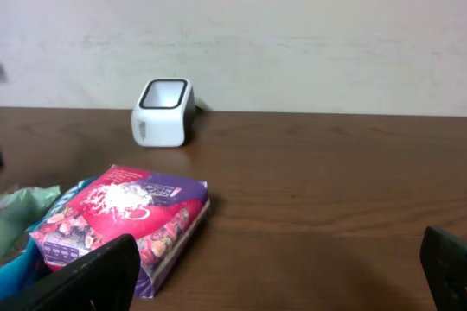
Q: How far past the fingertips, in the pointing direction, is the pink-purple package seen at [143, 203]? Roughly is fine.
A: ~15 cm.
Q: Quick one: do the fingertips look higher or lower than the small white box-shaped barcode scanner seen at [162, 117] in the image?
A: Lower.
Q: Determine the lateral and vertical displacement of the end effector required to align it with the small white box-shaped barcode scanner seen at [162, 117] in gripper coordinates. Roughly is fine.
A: 19 cm left, 6 cm down.
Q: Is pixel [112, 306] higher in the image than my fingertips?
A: No.
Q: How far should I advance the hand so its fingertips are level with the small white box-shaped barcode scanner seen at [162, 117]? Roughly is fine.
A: ~37 cm.
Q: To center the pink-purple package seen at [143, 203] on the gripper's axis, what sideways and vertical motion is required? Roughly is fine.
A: 13 cm left, 8 cm down.
